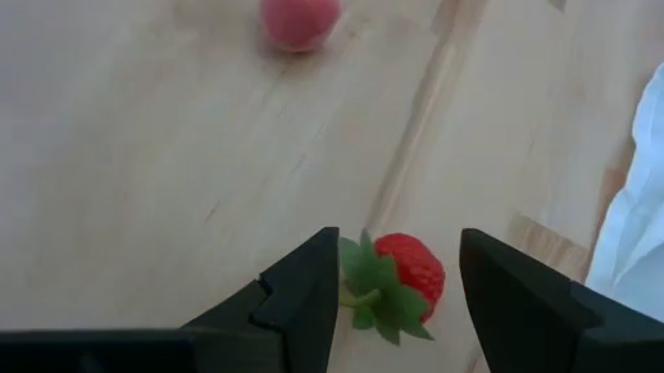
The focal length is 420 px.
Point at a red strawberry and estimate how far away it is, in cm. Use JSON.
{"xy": [410, 274], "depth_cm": 12.4}
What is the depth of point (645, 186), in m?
0.19
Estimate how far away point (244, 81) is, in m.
0.16
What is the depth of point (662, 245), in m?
0.18
